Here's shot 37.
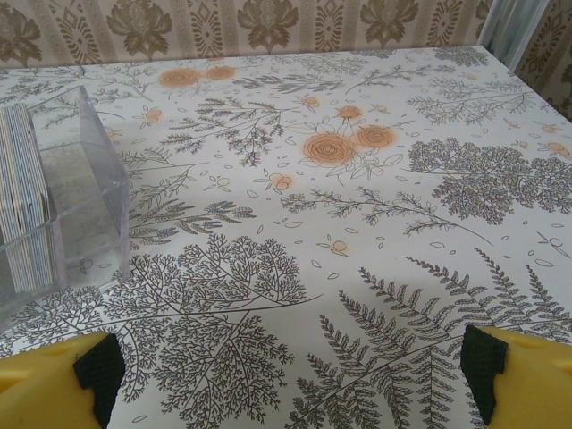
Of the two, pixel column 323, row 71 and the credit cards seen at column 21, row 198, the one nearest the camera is the credit cards seen at column 21, row 198.
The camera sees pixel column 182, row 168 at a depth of 25 centimetres.
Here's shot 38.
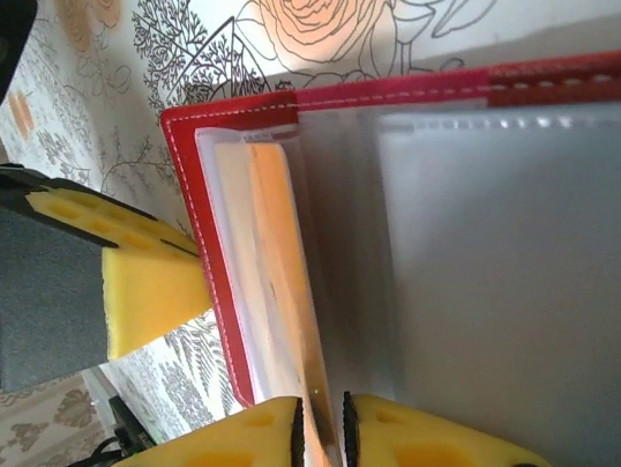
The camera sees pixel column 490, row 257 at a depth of 7 centimetres.
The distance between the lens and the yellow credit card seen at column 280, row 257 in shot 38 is 8 centimetres.
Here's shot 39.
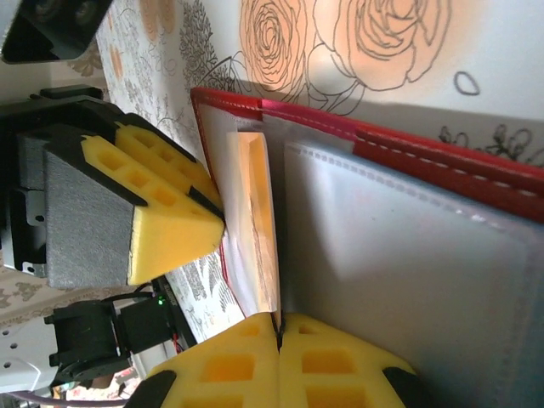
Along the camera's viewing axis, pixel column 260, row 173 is 9 centimetres out.
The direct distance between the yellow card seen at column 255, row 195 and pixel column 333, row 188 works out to 3 centimetres.
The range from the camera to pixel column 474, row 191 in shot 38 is 7 centimetres.
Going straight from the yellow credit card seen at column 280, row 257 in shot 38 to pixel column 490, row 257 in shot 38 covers 4 centimetres.
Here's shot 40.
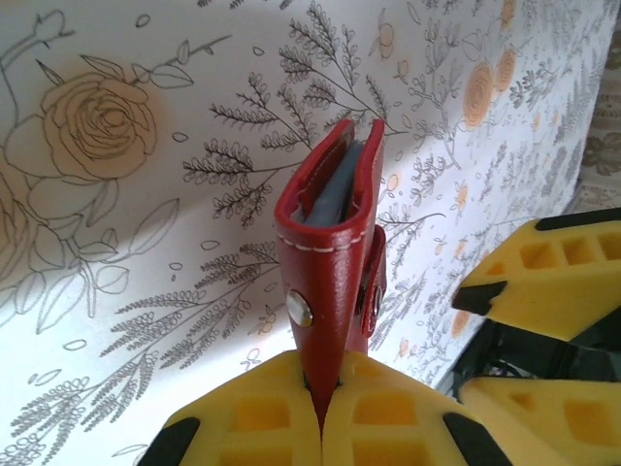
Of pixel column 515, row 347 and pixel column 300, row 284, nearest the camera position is pixel column 300, row 284.
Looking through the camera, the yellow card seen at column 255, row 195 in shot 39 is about 10 centimetres away.
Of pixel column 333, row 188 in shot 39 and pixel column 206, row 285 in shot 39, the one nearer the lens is pixel column 333, row 188 in shot 39.
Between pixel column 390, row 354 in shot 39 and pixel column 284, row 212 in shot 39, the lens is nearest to pixel column 390, row 354 in shot 39.
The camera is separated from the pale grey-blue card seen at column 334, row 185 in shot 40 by 8 centimetres.
